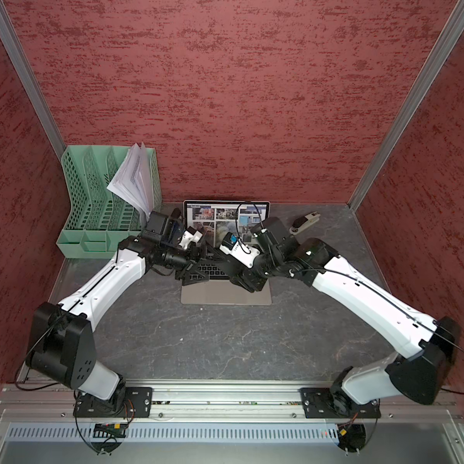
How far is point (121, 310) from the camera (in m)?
0.925
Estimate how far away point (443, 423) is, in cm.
73.6
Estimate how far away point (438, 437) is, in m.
0.723
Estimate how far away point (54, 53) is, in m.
0.808
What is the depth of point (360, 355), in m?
0.840
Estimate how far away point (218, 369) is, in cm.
81.4
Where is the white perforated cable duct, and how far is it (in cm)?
(326, 432), 71.9 cm
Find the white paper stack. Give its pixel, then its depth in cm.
(134, 180), 89.3 cm
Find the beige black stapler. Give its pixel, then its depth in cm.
(299, 223), 111.0 cm
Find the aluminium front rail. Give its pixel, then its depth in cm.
(246, 405), 76.8 cm
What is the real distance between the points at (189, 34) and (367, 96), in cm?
59.3
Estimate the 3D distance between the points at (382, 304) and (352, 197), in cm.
90.2
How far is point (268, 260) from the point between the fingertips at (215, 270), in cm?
19.1
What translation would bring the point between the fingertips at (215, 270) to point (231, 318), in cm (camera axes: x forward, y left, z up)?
14.5, -5.5, -17.7
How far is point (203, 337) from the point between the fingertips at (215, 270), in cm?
24.9
